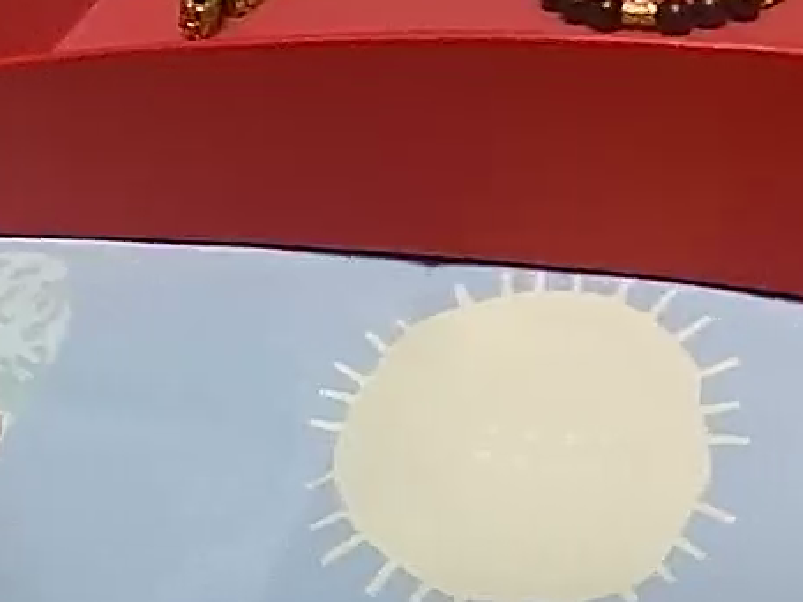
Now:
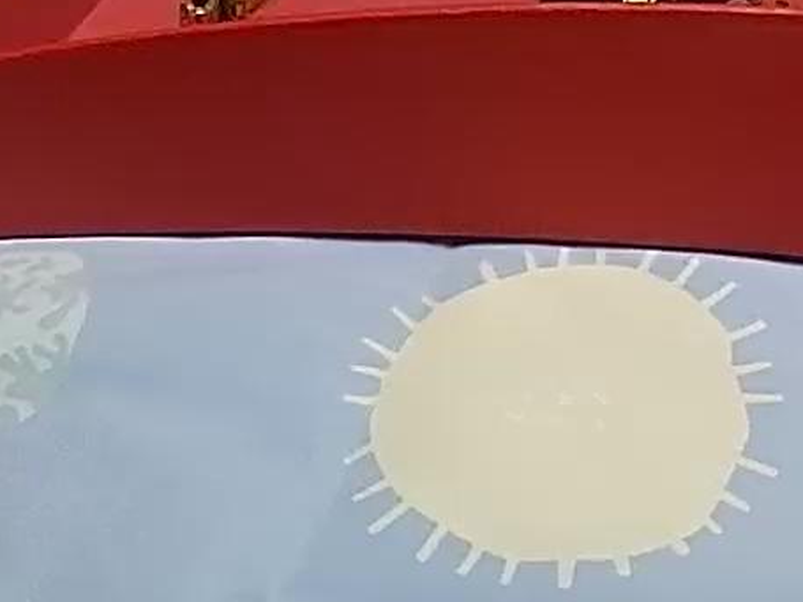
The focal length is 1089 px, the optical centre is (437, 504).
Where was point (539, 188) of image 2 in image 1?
[514, 213]
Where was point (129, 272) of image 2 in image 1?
[112, 280]
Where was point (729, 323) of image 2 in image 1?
[701, 360]
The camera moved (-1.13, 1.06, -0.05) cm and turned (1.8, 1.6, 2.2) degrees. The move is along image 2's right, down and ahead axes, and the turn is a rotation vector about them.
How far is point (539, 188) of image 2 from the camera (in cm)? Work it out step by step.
In image 1: (514, 213)
Lens distortion: too large to triangulate
Depth ≈ 18.0 cm
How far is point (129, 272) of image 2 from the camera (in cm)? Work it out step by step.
In image 1: (112, 280)
Lens distortion: too large to triangulate
Depth ≈ 21.2 cm
